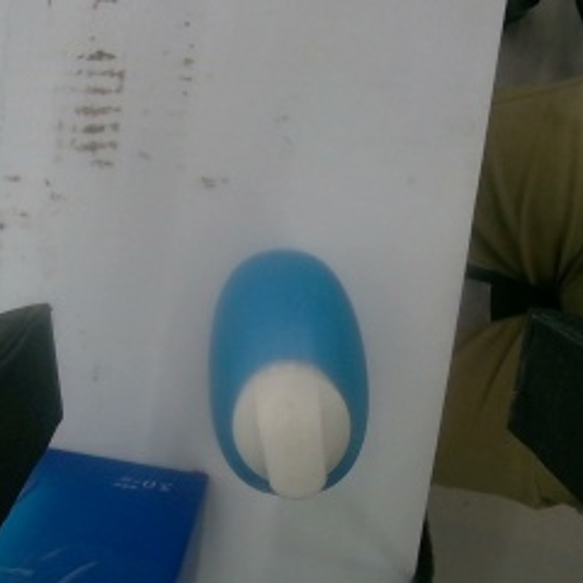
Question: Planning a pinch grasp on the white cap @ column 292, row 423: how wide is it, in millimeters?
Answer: ~34 mm

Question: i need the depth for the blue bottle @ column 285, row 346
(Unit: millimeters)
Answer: ~167 mm

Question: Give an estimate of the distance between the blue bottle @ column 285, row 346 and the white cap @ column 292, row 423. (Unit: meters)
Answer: ~0.032 m

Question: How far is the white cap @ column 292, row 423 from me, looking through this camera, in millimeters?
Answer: ~140 mm

